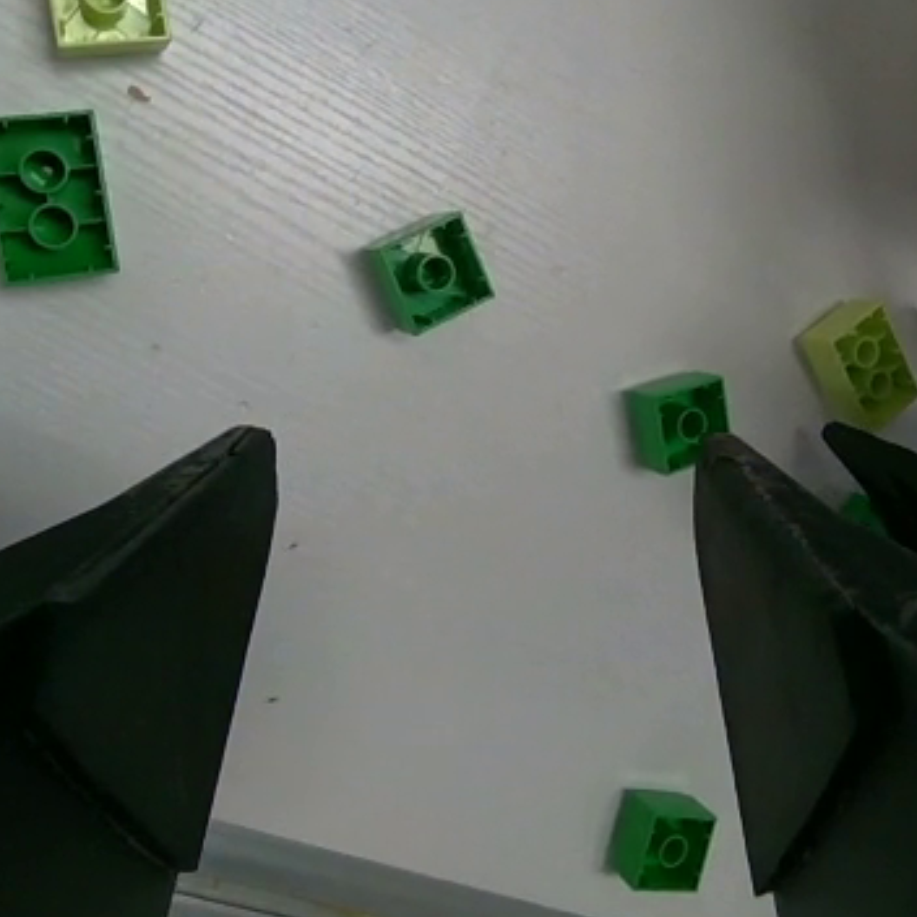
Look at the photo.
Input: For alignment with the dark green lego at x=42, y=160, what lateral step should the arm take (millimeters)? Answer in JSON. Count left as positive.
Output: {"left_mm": 133}
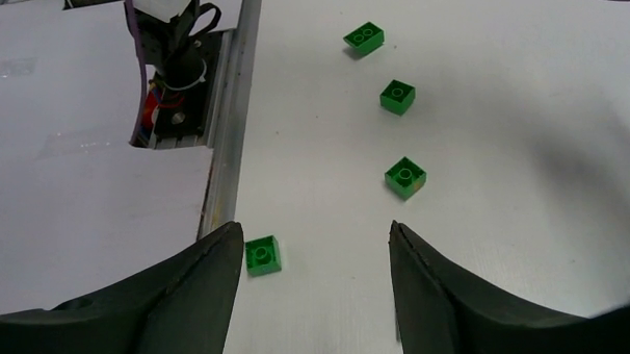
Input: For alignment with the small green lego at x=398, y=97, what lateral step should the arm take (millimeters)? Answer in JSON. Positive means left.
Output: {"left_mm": -83}
